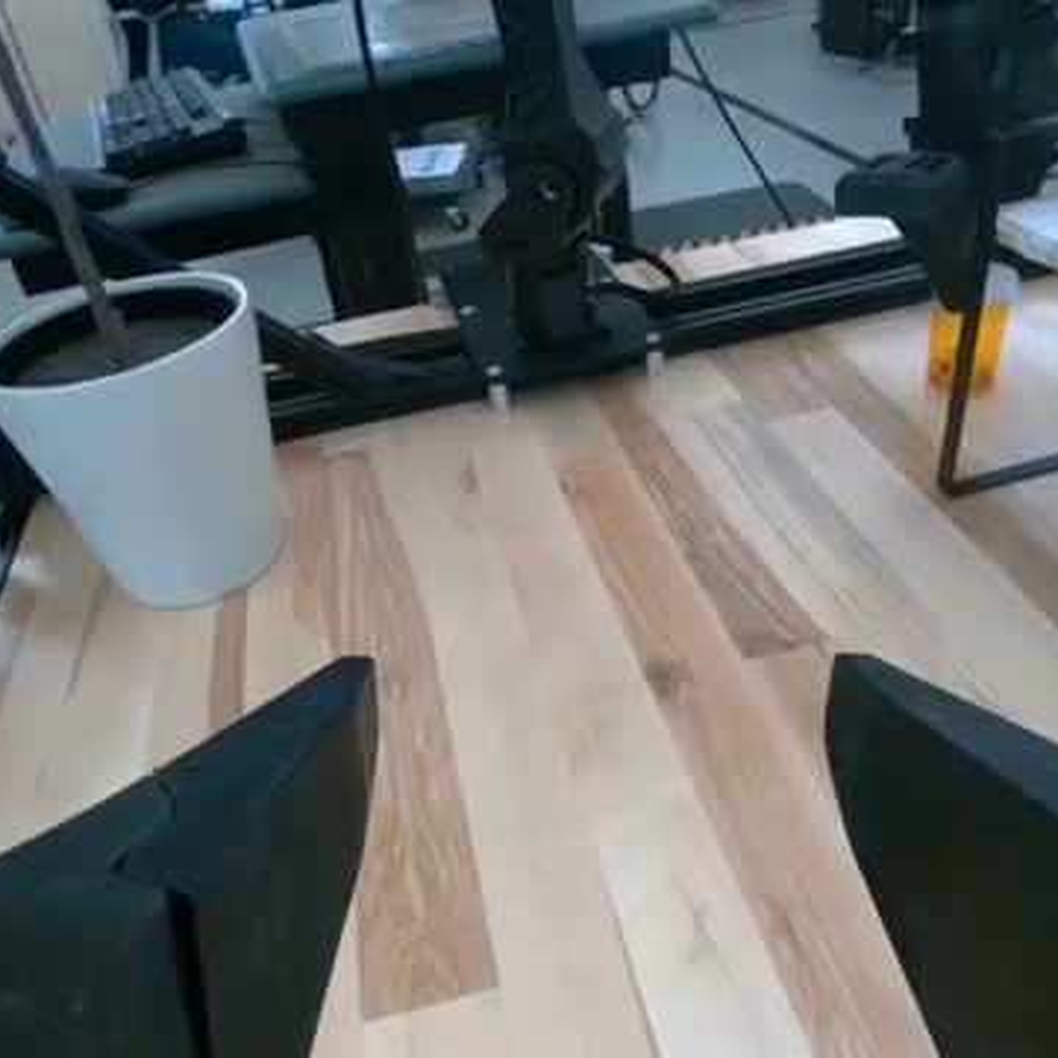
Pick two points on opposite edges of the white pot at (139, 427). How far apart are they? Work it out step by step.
Actual size ≈ 18.0 cm
Edges: (68, 289), (275, 556)
Size in pixels = √((275 − 68)² + (556 − 289)²) = 338 px
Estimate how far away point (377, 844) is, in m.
0.365
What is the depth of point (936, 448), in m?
0.527
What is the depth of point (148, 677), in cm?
46.4
